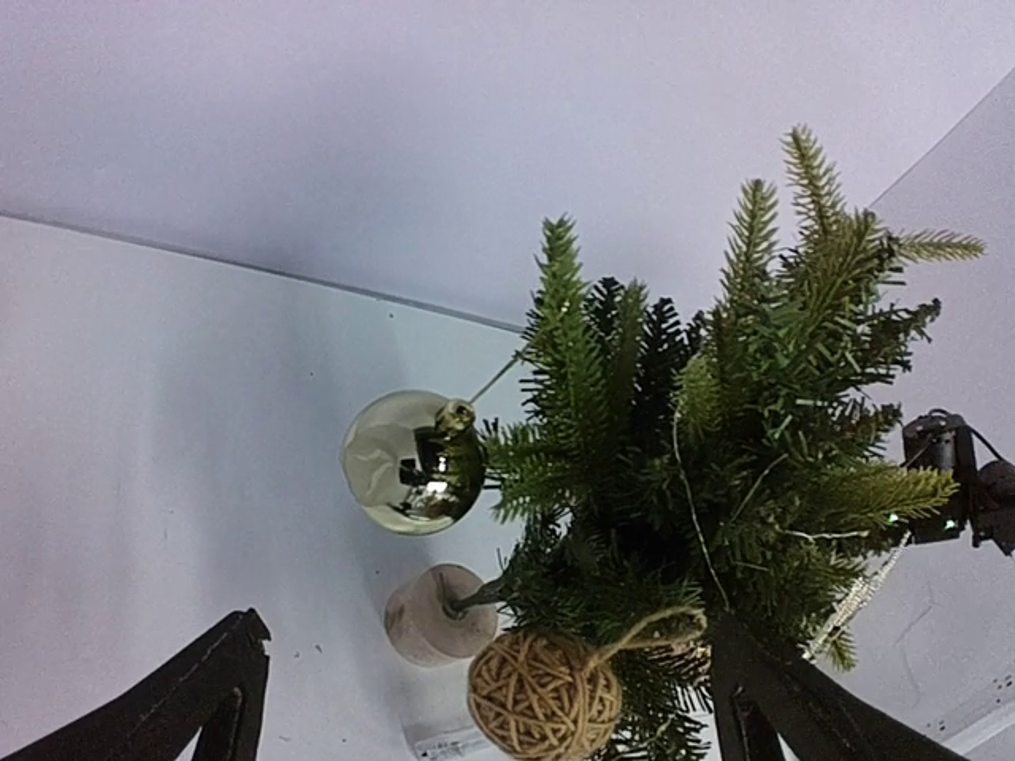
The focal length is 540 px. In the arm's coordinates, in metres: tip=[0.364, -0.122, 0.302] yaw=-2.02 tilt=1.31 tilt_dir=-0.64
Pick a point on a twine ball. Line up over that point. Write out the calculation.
Twine ball: at (544, 698)
Spot straight below the gripper: (221, 729)
Offset right in the picture ~ 0.059 m
Offset up in the picture ~ 0.006 m
Picture right, in the arm's axes = (cos(yaw), sin(yaw)) = (cos(-2.02), sin(-2.02)) = (-0.434, -0.901)
Picture up, in the arm's axes = (-sin(yaw), cos(yaw)) = (0.901, -0.434)
Move = offset right * picture right + offset up * picture up = 0.059 * (-0.434, -0.901) + 0.006 * (0.901, -0.434) = (-0.020, -0.056) m
Target = tip + move = (0.364, -0.122) + (-0.020, -0.056) = (0.344, -0.178) m
Distance to move = sqrt((-0.020)**2 + (-0.056)**2) = 0.059 m
Lined up before moving (within 0.02 m)? 0.059 >= 0.02, so no
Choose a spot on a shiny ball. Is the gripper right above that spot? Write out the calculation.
Shiny ball: at (413, 463)
Spot straight below the gripper: (221, 729)
Offset right in the picture ~ 0.007 m
Offset up in the picture ~ 0.084 m
Picture right, in the arm's axes = (cos(yaw), sin(yaw)) = (cos(-2.02), sin(-2.02)) = (-0.434, -0.901)
Picture up, in the arm's axes = (-sin(yaw), cos(yaw)) = (0.901, -0.434)
Move = offset right * picture right + offset up * picture up = 0.007 * (-0.434, -0.901) + 0.084 * (0.901, -0.434) = (0.073, -0.043) m
Target = tip + move = (0.364, -0.122) + (0.073, -0.043) = (0.437, -0.165) m
Distance to move = sqrt(0.073**2 + (-0.043)**2) = 0.085 m
Lined up (within 0.02 m)? 0.085 >= 0.02, so no
